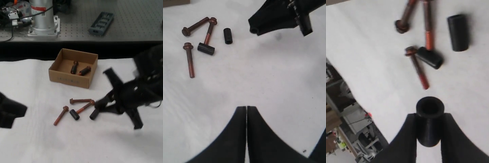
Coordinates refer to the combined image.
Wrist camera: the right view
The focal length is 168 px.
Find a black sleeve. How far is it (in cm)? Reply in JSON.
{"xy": [429, 130], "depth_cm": 10.1}
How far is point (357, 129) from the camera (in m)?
2.743
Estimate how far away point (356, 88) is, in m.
0.517
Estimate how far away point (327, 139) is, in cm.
276.9
